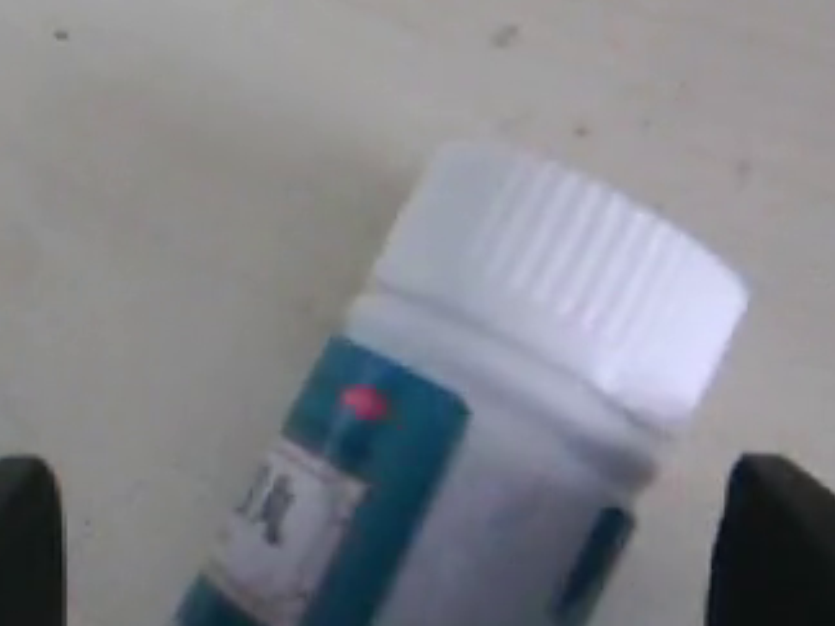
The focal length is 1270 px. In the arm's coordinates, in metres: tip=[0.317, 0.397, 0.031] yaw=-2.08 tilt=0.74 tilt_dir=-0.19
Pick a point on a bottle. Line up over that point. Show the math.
Bottle: pixel (411, 531)
Going straight down, the gripper lands at: (387, 544)
Gap right in the image ≈ 0.005 m
Gap up in the image ≈ -0.001 m
Image right, in the arm's axes = (cos(yaw), sin(yaw)) = (cos(-2.08), sin(-2.08)) = (-0.487, -0.873)
Image up, in the arm's axes = (-sin(yaw), cos(yaw)) = (0.873, -0.487)
Move = gap right * image right + gap up * image up = 0.005 * (-0.487, -0.873) + (-0.001) * (0.873, -0.487) = (-0.003, -0.004) m
Target = tip + move = (0.317, 0.397) + (-0.003, -0.004) = (0.314, 0.393) m
Length of the move = sqrt((-0.003)^2 + (-0.004)^2) = 0.005 m
Lined up before the move (within 0.02 m)? 0.005 < 0.02, so yes
